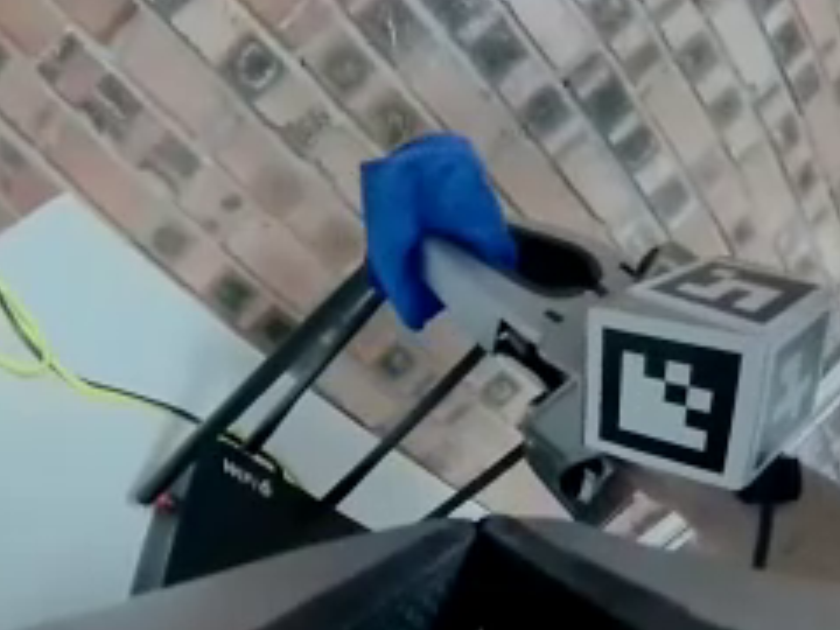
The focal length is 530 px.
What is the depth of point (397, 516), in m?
0.522
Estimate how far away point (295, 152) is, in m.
0.487
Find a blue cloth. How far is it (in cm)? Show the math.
Position in the image: (428, 190)
Edge pixels: (368, 258), (490, 197)
Apparent size = sqrt((490 - 368)^2 + (258 - 197)^2) = 136 px
Actual size: about 7.6 cm
Distance = focal length * actual size / apparent size = 530 * 7.6 / 136 = 29.6 cm
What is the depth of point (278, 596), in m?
0.070
